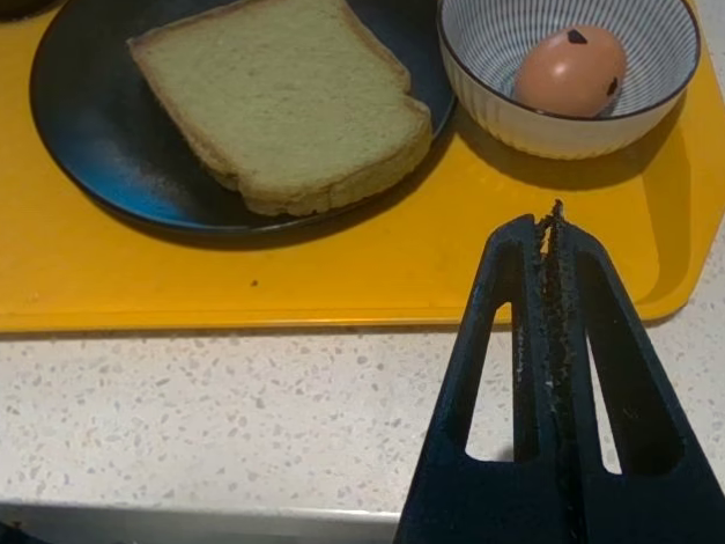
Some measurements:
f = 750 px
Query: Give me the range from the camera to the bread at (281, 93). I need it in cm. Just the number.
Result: 33.9
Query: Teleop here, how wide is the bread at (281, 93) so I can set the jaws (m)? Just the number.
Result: 0.102
